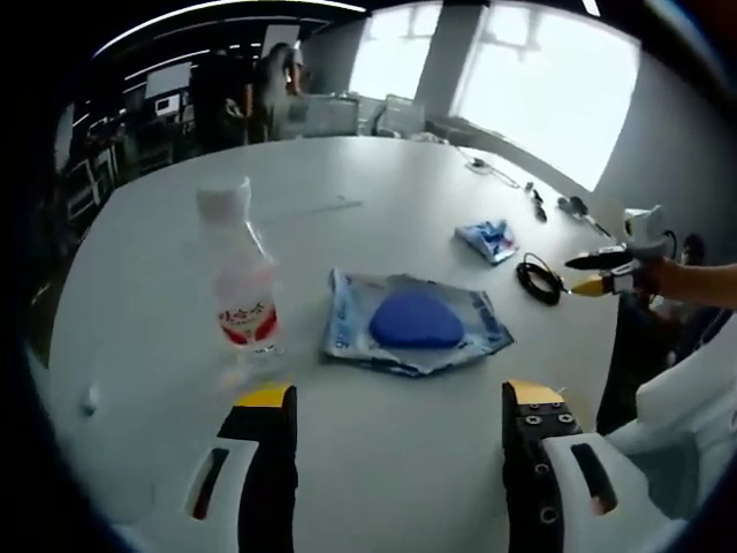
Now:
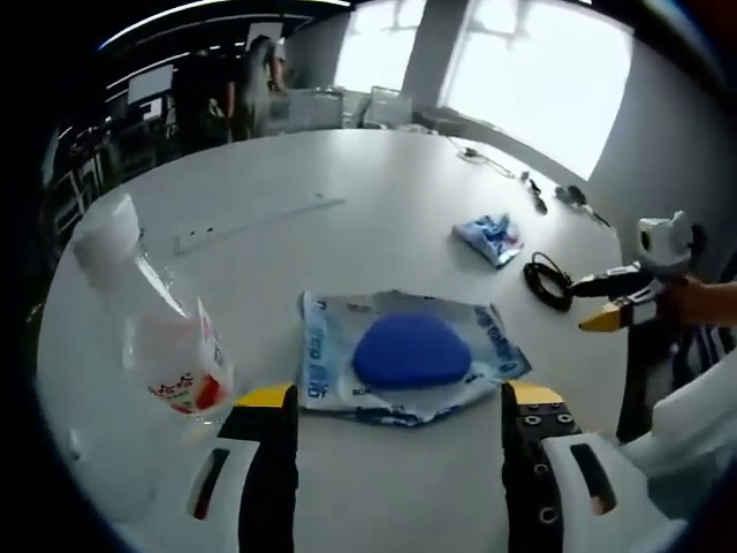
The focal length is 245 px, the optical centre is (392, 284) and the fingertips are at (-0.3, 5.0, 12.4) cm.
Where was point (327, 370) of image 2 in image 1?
[349, 328]
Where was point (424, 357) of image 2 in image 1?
[426, 325]
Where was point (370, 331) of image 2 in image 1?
[383, 303]
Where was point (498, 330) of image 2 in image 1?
[487, 310]
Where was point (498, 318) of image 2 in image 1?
[488, 302]
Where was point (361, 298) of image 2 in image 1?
[377, 279]
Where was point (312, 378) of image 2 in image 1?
[338, 333]
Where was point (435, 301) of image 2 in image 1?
[437, 285]
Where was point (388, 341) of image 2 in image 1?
[398, 312]
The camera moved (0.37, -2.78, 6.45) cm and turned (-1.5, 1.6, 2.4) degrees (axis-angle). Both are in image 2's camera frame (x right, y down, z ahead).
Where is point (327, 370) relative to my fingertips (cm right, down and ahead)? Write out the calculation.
In image 1: (349, 328)
Lens distortion: too large to triangulate
Estimated depth ~ 18.7 cm
Right of the camera ~ -5.4 cm
Down from the camera ~ 7.0 cm
Offset = (right, down, depth) - fingertips = (-5.4, 7.0, 18.7) - (-0.3, 5.0, 12.4) = (-5.1, 2.0, 6.3) cm
If I closed now, would that point be between the fingertips? no
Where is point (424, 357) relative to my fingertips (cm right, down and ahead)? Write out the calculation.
In image 1: (426, 325)
Lens distortion: small
With the camera's turn undone = (426, 325) rotated by (1.5, -1.6, -2.4) degrees = (420, 317)
Disparity in y = 317 - 357 = -40 px
Pixels from centre = 317 - 284 = 33 px
Depth = (focal length * move down - pixels from centre * move ahead) / disparity = (245 * (-2.78) - 33 * 6.45) / (-40) = (-681.1 - 212.85) / (-40) = -893.95 / (-40) = 22.3 cm
Right of the camera ~ 3.0 cm
Down from the camera ~ 7.0 cm
Offset = (right, down, depth) - fingertips = (3.0, 7.0, 22.3) - (-0.3, 5.0, 12.4) = (3.3, 2.0, 9.9) cm
If I closed now, would that point be between the fingertips? no
